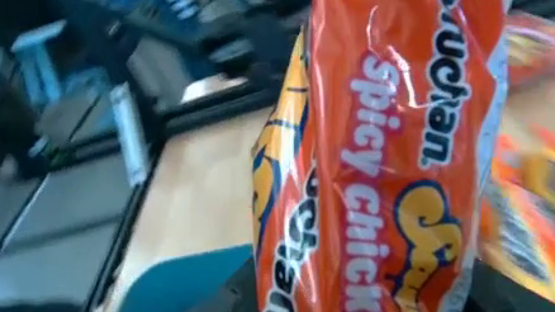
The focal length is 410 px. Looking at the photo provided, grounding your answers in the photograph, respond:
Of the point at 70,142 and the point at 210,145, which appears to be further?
the point at 70,142

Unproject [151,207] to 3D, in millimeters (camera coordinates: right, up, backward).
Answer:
(-169, -70, -561)

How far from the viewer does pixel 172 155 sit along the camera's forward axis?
2.148 ft

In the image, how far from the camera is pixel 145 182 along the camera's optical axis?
61.3 cm

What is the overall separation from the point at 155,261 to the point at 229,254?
7.34 inches

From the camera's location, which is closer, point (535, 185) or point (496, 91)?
point (496, 91)

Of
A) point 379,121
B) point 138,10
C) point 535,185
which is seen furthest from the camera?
point 138,10

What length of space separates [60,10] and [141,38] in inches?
4.15

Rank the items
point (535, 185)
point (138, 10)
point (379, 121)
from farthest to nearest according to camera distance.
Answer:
point (138, 10)
point (535, 185)
point (379, 121)

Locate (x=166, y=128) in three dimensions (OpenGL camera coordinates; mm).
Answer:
(-181, 44, -695)

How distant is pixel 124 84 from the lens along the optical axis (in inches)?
25.10

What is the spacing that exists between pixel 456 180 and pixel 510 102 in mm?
491

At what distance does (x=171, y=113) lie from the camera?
28.47 inches

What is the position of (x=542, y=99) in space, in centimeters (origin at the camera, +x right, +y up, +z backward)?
(30.3, 6.4, -46.0)

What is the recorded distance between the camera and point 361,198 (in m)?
0.056

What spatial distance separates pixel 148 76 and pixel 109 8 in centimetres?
11.8

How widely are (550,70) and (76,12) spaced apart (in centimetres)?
60.5

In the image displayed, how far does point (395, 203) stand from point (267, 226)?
0.80 inches

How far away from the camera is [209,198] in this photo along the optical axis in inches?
20.92

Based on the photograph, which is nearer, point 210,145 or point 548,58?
point 548,58

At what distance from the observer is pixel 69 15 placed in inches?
22.81

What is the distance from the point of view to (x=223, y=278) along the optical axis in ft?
1.059

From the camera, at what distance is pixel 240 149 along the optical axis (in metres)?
0.601
